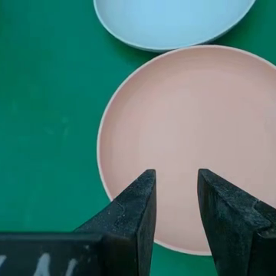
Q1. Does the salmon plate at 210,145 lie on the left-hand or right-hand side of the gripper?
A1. right

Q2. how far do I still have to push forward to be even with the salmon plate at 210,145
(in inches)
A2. 5.3 in

